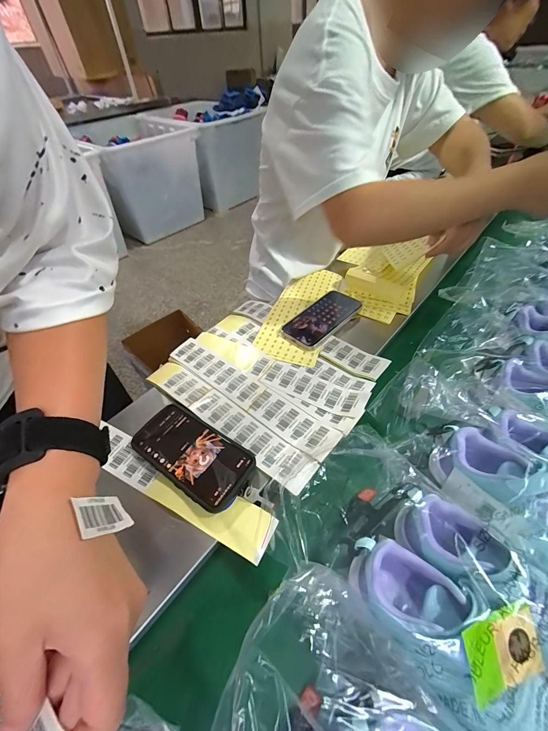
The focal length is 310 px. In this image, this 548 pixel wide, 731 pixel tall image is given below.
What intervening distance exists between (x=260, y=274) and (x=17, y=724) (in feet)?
2.23

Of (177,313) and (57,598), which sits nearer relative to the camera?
(57,598)

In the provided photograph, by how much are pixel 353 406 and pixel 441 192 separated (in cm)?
30.3

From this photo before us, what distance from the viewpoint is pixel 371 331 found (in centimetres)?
61.0

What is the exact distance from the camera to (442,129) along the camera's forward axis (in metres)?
0.61

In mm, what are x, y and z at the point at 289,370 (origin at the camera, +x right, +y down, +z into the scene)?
(25, 8, 487)

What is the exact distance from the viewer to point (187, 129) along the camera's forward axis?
2115 millimetres

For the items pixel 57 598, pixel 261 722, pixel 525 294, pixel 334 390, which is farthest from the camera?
pixel 525 294

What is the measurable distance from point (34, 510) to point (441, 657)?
32.8 cm

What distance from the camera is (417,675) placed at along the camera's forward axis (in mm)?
253

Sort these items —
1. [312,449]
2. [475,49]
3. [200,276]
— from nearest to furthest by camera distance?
[312,449]
[475,49]
[200,276]

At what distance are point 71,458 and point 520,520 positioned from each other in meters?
0.40

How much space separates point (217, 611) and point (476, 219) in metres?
0.60

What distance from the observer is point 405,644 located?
0.27 meters

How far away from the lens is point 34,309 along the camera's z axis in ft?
0.71

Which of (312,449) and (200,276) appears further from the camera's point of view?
(200,276)

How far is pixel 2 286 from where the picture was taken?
0.719 ft

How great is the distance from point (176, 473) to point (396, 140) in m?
0.74

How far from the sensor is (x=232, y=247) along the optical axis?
221.2cm

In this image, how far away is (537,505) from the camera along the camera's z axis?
308 millimetres

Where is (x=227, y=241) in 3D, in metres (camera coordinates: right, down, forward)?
(-0.344, -0.915, 2.261)

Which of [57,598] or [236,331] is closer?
[57,598]

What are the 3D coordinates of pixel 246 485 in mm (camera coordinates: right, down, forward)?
(-33, 145, 368)
